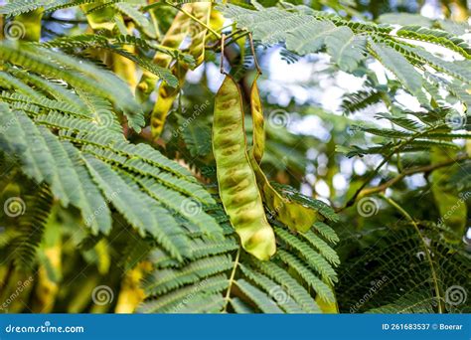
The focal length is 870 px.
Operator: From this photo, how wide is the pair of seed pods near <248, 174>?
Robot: 3.2 centimeters.
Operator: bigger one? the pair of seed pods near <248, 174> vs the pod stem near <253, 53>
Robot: The pair of seed pods.
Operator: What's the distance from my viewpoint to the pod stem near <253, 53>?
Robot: 63.7 centimeters.
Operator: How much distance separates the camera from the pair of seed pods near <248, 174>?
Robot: 61.5 centimeters.
